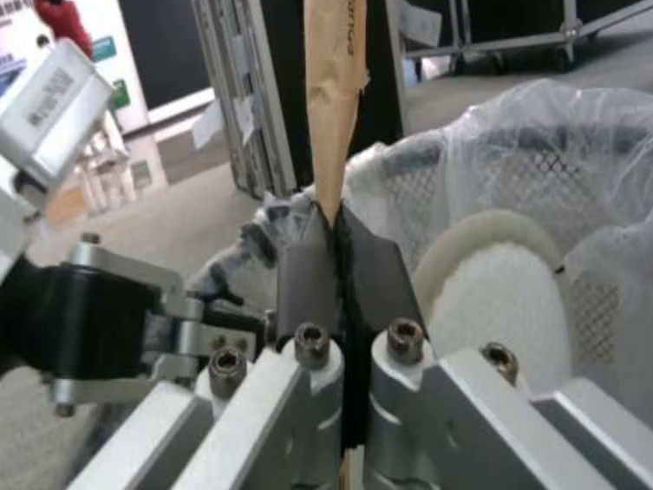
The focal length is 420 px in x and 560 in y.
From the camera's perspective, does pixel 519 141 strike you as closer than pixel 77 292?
No

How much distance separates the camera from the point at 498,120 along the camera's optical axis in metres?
0.18

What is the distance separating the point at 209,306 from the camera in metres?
0.19

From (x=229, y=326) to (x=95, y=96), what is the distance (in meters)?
0.09

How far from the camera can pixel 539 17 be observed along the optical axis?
2053 millimetres

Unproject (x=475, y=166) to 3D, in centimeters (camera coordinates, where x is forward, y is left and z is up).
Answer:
(18.6, -6.4, 2.5)

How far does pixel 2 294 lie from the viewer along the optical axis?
0.12 m

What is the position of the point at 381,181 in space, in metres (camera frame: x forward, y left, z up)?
(0.207, -0.026, 0.023)

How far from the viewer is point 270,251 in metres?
0.20

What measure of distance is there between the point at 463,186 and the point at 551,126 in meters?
0.04

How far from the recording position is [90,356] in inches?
5.07

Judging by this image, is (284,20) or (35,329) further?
(284,20)

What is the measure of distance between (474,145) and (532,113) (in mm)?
24

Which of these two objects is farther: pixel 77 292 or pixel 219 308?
pixel 219 308

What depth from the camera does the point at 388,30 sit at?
1363 millimetres

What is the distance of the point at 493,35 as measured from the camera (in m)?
2.35

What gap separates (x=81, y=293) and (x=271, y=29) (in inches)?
48.02
